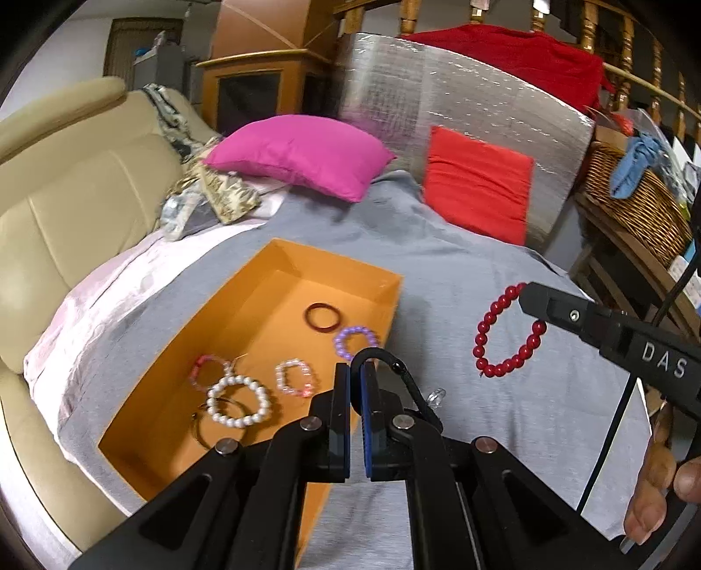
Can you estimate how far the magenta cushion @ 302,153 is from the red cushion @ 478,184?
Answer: About 618 mm
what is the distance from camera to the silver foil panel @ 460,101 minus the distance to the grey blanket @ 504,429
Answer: About 449 mm
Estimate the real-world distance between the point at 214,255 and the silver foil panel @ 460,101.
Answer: About 955 mm
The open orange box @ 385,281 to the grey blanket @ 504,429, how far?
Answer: About 258 mm
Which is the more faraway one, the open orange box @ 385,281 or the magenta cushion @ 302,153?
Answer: The magenta cushion
